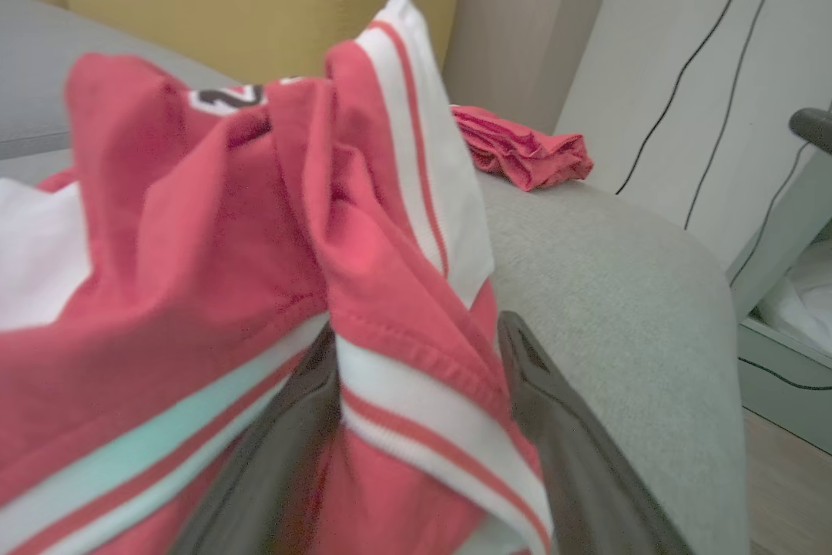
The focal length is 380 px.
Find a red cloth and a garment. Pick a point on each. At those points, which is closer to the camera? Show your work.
Red cloth: at (541, 160), depth ≈ 34.8 cm
Garment: at (263, 210), depth ≈ 9.0 cm
Compare the depths: 9.0 < 34.8
Closer: garment
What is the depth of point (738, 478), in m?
0.165
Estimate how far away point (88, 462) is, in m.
0.067
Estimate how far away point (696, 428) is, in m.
0.177
